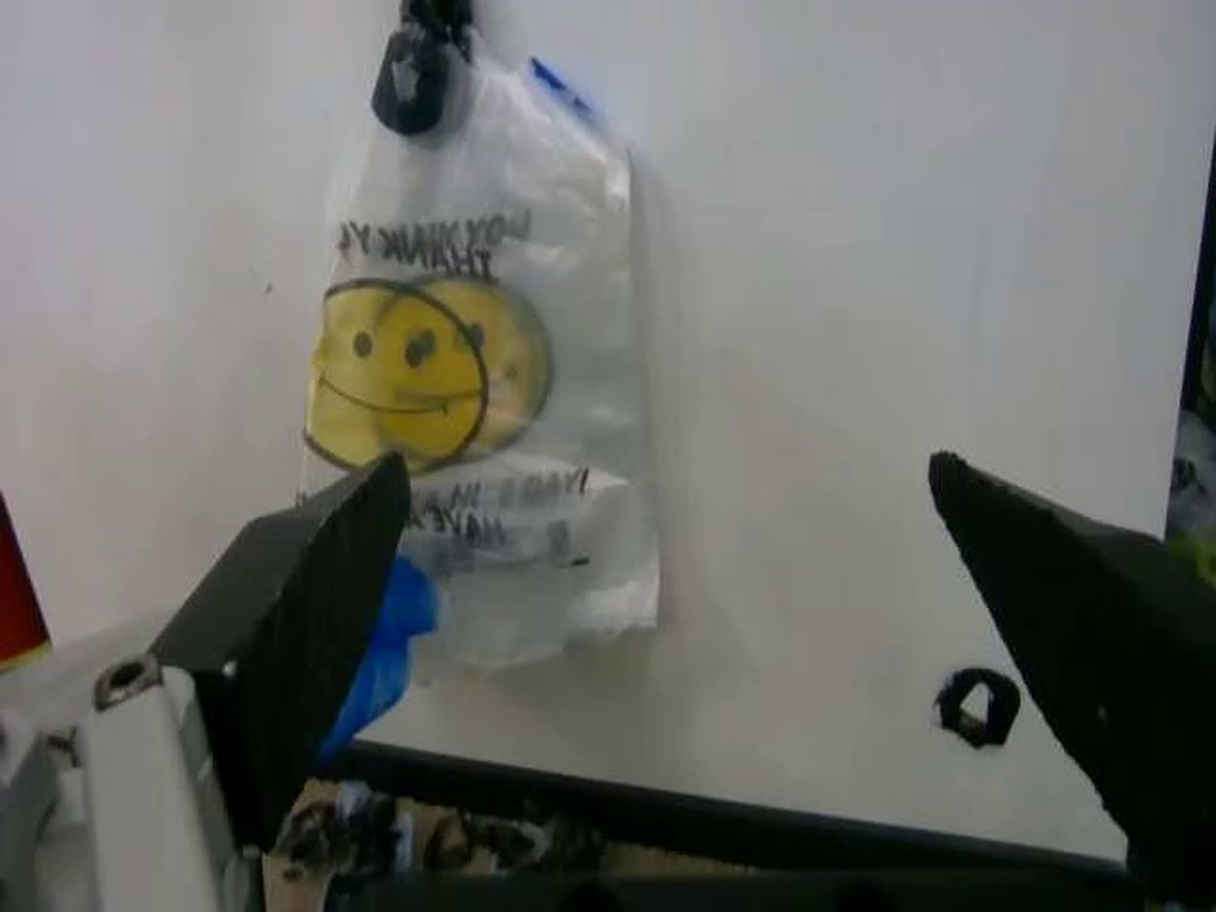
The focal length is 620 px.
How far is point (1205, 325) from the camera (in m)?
0.39
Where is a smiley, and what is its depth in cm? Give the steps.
Position in the image: (399, 369)
Edges: (311, 368), (487, 385)
Size in pixels = √((487 - 311)² + (385 - 368)²) = 177 px
True size ≈ 13.1 cm
Depth = focal length × true size / size in pixels = 620 × 13.1 / 177 = 45.9 cm
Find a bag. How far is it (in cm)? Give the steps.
Position in the image: (479, 356)
Edges: (314, 355), (634, 331)
Size in pixels = √((634 - 314)² + (355 - 331)²) = 321 px
True size ≈ 24.2 cm
Depth = focal length × true size / size in pixels = 620 × 24.2 / 321 = 46.7 cm
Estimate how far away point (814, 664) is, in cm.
51.8
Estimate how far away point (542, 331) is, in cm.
49.4
